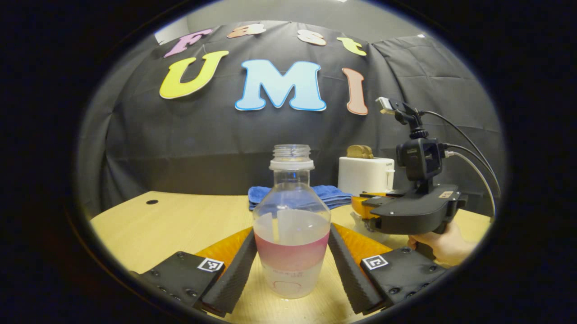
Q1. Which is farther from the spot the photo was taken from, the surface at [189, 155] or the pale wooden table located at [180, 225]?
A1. The surface at [189, 155]

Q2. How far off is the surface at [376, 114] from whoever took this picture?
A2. 61.3 centimetres

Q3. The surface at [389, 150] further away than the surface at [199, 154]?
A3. Yes

